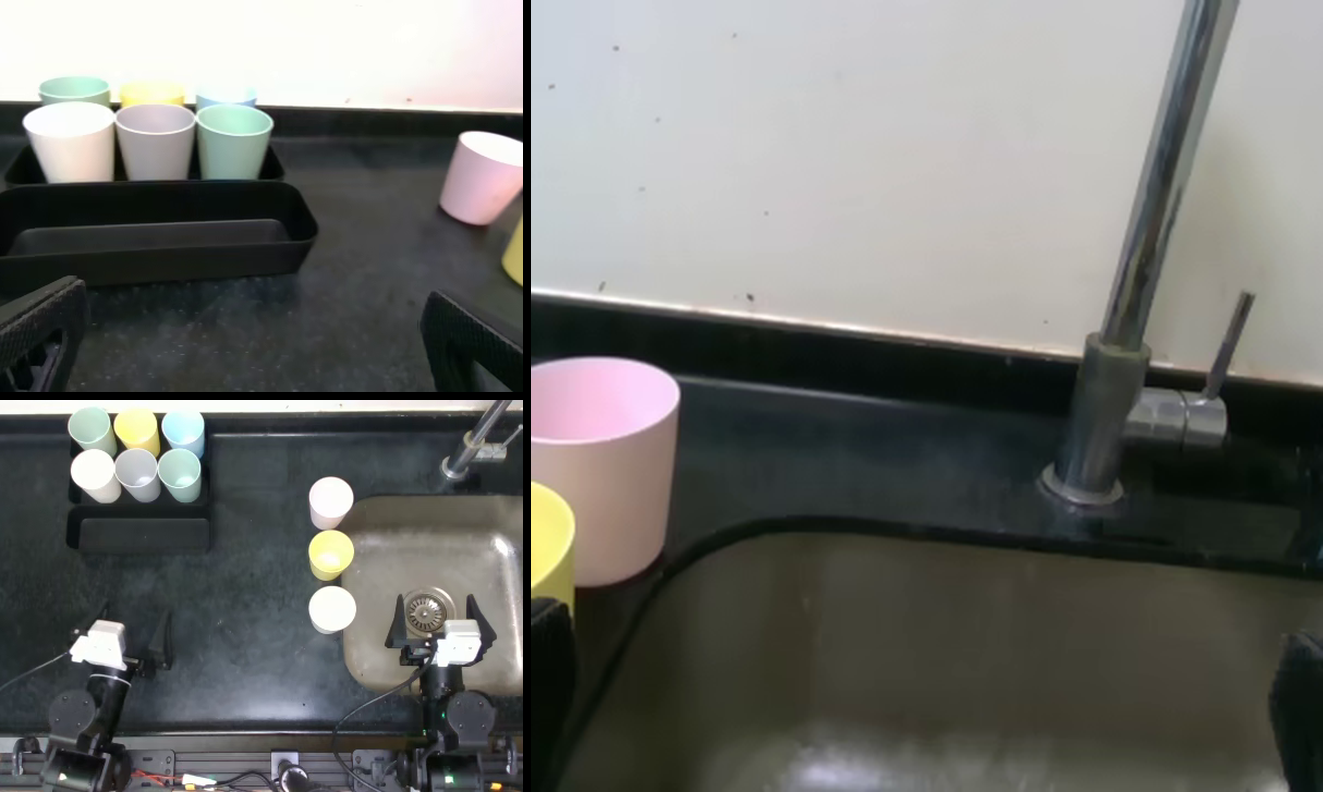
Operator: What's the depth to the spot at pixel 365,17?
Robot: 0.514 m
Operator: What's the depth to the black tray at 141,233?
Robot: 0.329 m
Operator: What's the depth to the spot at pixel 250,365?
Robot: 0.240 m
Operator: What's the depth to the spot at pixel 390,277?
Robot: 0.331 m
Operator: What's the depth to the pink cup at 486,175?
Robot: 0.389 m
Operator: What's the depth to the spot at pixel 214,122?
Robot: 0.398 m
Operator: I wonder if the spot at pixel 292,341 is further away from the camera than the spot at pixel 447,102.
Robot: no
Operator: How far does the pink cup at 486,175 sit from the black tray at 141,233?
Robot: 0.363 m
